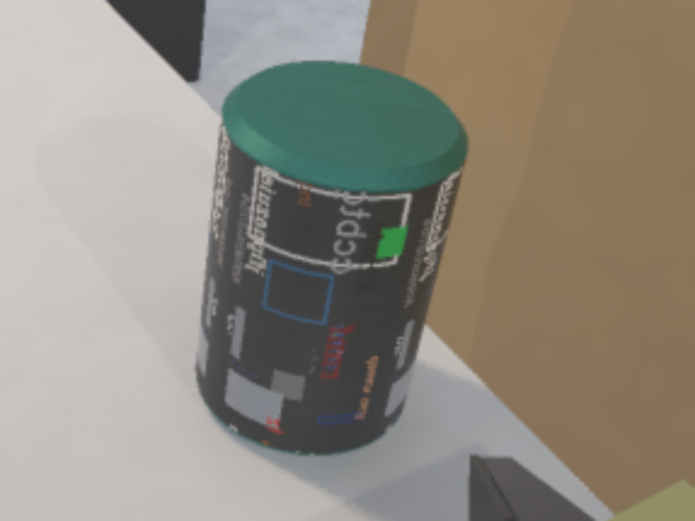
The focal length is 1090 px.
How far from the camera would you say the can @ [323, 253] is (m)? Reply in plain English. -> 0.306 m, roughly.
Which is at a greater distance from the camera, the spot at [180, 61] or the spot at [362, 410]? Reply in plain English. -> The more distant is the spot at [180, 61].
What's the range from the camera to the spot at [170, 44] (m)? Reply in plain English. -> It's roughly 1.928 m from the lens.
Tell me the distance between the camera and the spot at [471, 267]. Give it in m. Reply in plain English. -> It's 0.957 m away.
What's the 3D distance the spot at [567, 219] to the can @ [323, 253] (m)? Reply in plain English. -> Straight line: 0.566 m.
Estimate the camera's range to the spot at [286, 459]. Give it in m. Reply in plain English. -> Close to 0.356 m.
